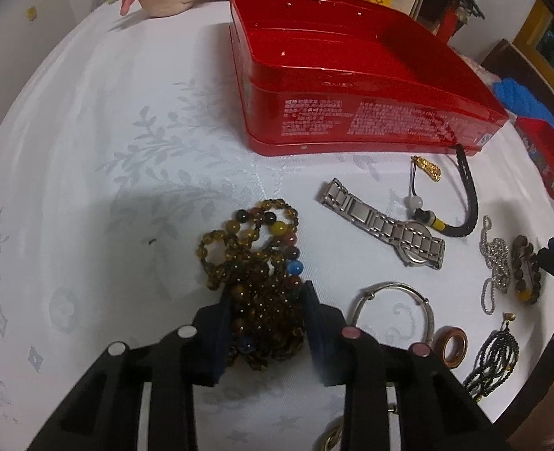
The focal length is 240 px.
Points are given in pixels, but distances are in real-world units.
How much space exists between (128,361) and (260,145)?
13.3 centimetres

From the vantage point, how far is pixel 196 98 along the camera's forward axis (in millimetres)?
170

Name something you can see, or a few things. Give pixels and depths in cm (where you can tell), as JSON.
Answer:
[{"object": "tangled amber bead necklace", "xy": [253, 244]}, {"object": "open red tin", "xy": [346, 104], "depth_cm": 11.7}, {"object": "silver bangle", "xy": [397, 310]}, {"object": "gold charm", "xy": [428, 168], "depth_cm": 16.5}, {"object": "steel watch", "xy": [385, 224], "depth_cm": 14.1}, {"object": "brown ring", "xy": [451, 345]}]

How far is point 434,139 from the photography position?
0.156m

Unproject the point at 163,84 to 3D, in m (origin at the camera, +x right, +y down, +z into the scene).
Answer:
(-0.104, -0.132, 0.176)

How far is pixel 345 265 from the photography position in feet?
0.428

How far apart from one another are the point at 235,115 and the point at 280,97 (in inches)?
2.68

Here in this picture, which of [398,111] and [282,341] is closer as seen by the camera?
[282,341]

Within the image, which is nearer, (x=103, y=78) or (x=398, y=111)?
(x=398, y=111)

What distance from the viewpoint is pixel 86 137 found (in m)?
0.149

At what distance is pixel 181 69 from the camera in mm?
186

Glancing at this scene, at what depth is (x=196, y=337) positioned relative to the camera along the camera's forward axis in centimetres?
7.1

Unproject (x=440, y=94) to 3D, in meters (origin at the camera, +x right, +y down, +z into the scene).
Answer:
(0.105, -0.084, 0.109)

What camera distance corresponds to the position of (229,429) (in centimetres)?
9.1

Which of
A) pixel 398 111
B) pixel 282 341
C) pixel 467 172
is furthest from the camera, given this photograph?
pixel 467 172

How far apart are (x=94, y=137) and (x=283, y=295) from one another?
0.196 m

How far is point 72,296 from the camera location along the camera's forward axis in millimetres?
105

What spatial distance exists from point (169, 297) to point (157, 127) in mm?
125
